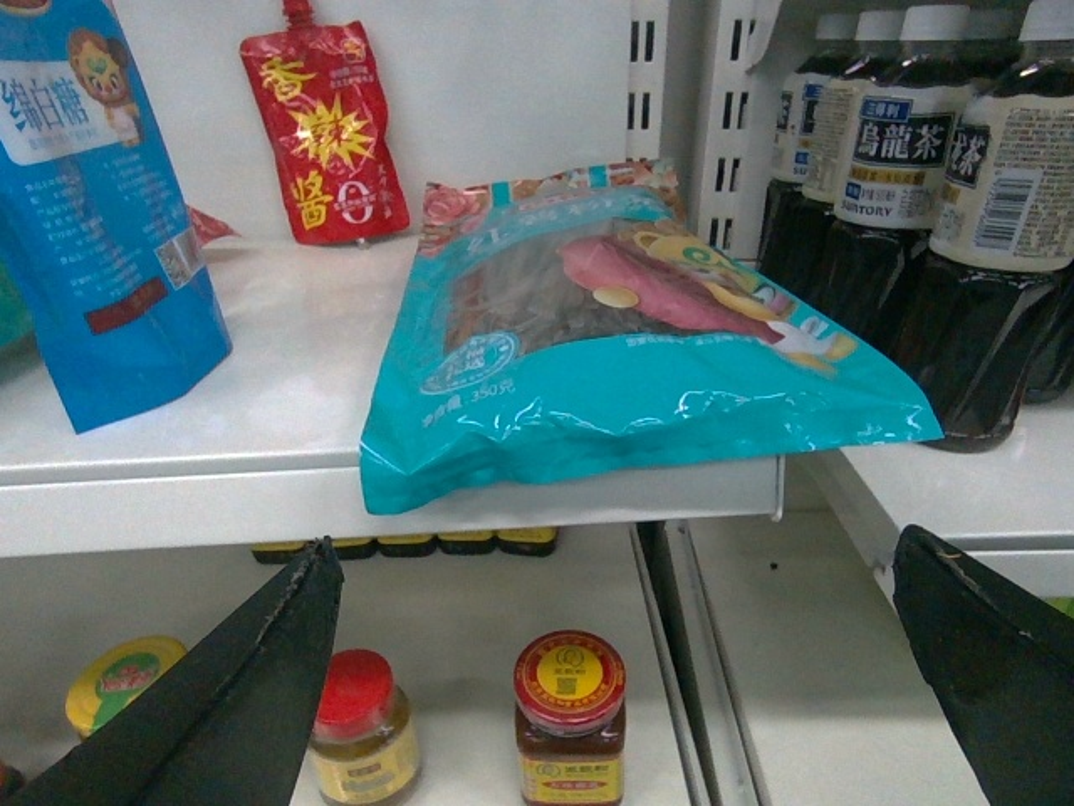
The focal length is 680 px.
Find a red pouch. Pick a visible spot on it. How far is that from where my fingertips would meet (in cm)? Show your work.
Where the fingertips would meet: at (610, 573), depth ≈ 10.0 cm
Red pouch: at (328, 135), depth ≈ 50.0 cm
Forward = object depth - fingertip depth = 50.0 - 10.0 = 40.0 cm
Right of the fingertips ≈ -17.6 cm
Down from the fingertips ≈ -23.6 cm
Total distance = sqrt(forward^2 + right^2 + down^2) = sqrt(40.0^2 + (-17.6)^2 + (-23.6)^2) = 49.7 cm
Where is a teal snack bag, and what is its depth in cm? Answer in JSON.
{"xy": [621, 336], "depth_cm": 26.2}
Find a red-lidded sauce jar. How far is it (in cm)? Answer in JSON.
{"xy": [571, 714], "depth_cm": 39.9}
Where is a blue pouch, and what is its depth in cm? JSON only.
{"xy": [101, 219], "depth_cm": 27.6}
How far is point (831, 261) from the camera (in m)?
0.42
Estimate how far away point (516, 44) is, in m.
0.50
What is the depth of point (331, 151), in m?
0.50
